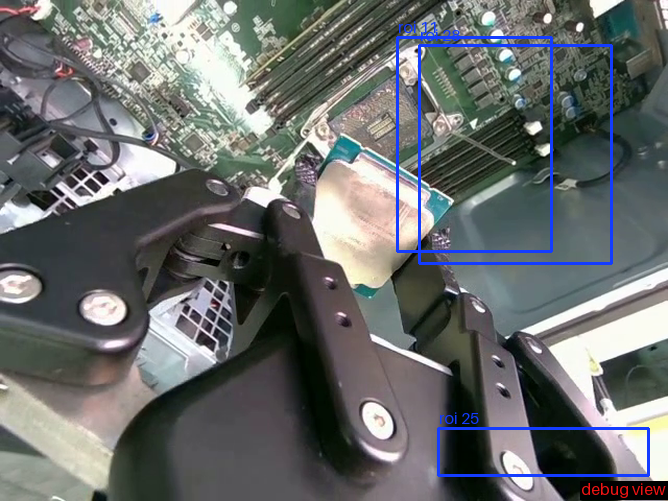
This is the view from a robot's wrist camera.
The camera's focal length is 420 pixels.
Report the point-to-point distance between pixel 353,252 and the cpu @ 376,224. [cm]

1.4 centimeters

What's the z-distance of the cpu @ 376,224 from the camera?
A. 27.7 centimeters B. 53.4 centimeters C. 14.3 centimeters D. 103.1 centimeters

C. 14.3 centimeters

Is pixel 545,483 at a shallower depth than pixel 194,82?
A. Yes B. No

A. Yes

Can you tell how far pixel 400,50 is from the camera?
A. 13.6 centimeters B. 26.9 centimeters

B. 26.9 centimeters

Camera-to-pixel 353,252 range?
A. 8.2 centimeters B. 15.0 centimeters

B. 15.0 centimeters

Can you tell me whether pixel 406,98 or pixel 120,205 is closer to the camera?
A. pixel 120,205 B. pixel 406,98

A. pixel 120,205

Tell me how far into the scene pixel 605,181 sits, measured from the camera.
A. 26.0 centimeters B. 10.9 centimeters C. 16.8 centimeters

A. 26.0 centimeters

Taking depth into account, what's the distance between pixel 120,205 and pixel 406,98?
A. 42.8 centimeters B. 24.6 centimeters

B. 24.6 centimeters

